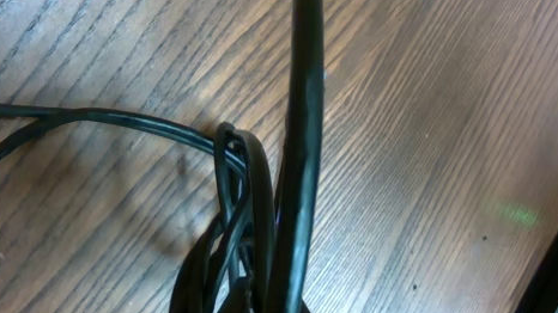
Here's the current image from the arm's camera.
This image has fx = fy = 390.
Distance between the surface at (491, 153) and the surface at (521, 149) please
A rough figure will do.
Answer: Approx. 4 cm.
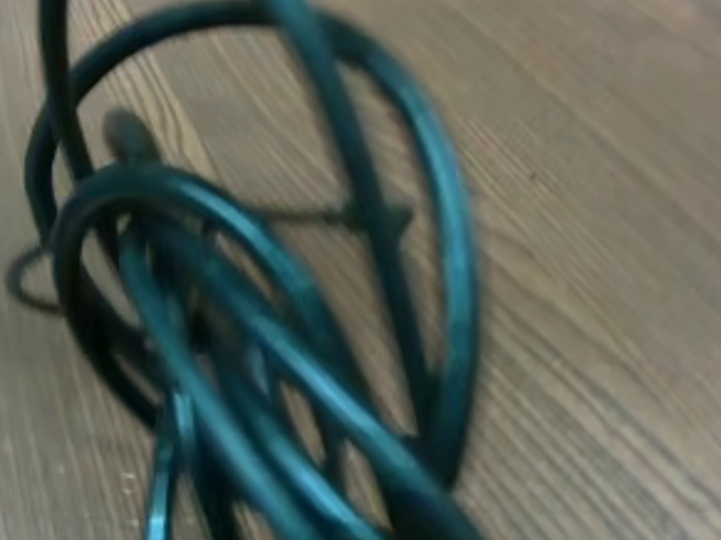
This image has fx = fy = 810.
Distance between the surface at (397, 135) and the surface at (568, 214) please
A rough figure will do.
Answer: Approx. 11 cm.
